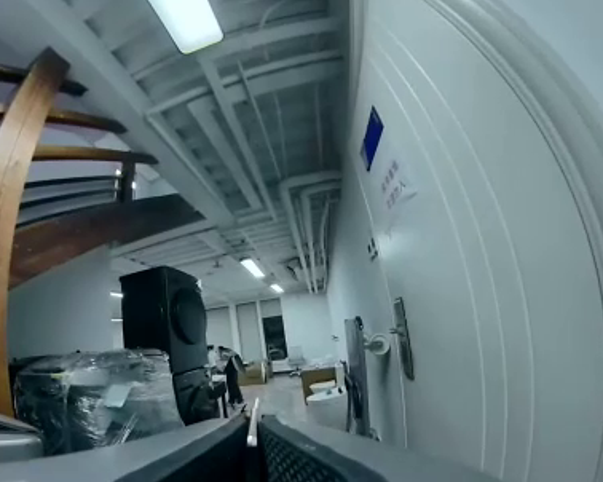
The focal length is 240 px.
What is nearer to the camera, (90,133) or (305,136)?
(305,136)

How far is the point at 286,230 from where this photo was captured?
10.573ft

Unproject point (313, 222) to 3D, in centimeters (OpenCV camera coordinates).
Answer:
(13.6, -20.8, 279.9)

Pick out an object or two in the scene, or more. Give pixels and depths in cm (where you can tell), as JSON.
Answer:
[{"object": "key", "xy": [252, 426]}, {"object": "lock plate", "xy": [404, 340], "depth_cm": 92.2}]

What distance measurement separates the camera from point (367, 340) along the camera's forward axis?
1.30m

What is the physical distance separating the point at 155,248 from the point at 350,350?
2746 mm

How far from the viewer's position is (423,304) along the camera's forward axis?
0.78m

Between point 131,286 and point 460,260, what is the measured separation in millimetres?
1993

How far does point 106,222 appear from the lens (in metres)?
1.00

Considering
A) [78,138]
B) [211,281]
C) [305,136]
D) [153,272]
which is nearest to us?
[153,272]

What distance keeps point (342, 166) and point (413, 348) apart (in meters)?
1.41

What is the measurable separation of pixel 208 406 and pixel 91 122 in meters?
2.16

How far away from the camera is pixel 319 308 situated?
4.48 m

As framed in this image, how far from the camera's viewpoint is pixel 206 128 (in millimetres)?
1394

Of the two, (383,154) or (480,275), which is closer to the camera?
(480,275)

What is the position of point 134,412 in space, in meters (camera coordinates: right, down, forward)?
(-0.671, 0.676, 0.669)

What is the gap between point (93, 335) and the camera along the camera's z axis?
1.76m

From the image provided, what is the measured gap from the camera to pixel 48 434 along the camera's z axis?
1.282ft
